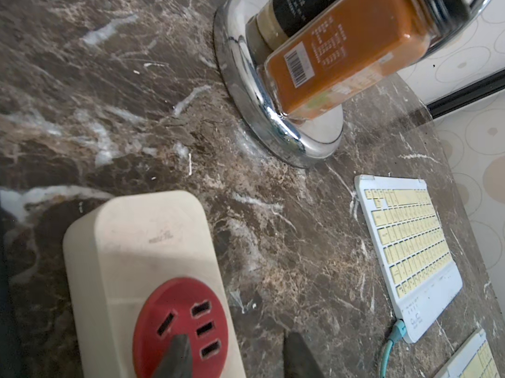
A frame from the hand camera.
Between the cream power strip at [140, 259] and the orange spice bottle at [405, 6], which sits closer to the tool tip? the cream power strip
